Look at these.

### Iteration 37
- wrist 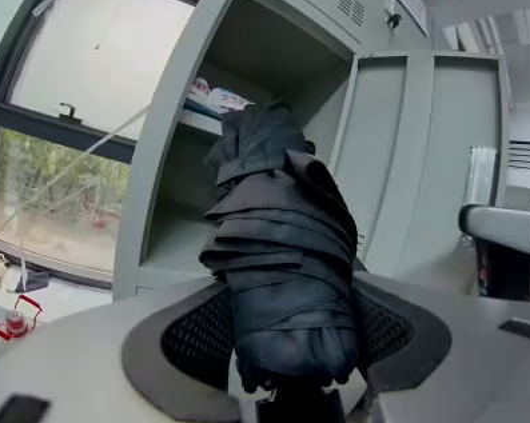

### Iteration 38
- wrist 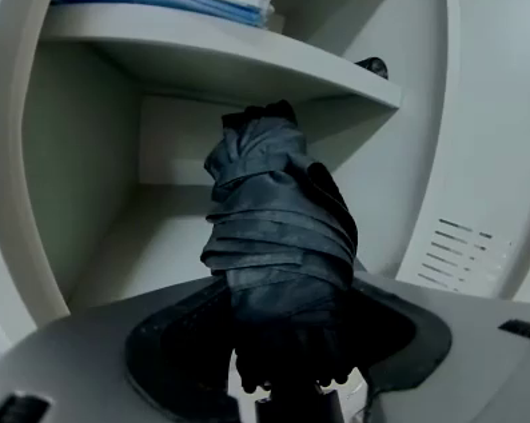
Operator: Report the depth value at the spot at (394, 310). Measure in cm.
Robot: 6.8 cm.
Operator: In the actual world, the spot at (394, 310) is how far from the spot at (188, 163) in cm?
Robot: 46.9 cm.
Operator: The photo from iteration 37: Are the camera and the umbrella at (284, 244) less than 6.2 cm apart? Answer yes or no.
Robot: No.
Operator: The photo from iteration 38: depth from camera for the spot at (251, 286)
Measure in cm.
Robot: 10.4 cm.
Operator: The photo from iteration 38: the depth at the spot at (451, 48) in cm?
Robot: 8.1 cm.
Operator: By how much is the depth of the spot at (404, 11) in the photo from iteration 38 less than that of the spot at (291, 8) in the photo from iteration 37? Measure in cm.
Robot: 10.0 cm.
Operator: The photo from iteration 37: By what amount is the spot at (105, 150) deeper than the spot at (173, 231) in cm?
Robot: 30.5 cm.
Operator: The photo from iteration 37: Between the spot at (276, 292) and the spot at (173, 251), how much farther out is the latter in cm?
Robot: 21.5 cm.
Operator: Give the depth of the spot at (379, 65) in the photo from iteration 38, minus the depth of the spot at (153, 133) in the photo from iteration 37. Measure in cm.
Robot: -5.7 cm.
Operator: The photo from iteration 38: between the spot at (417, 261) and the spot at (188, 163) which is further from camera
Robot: The spot at (188, 163).
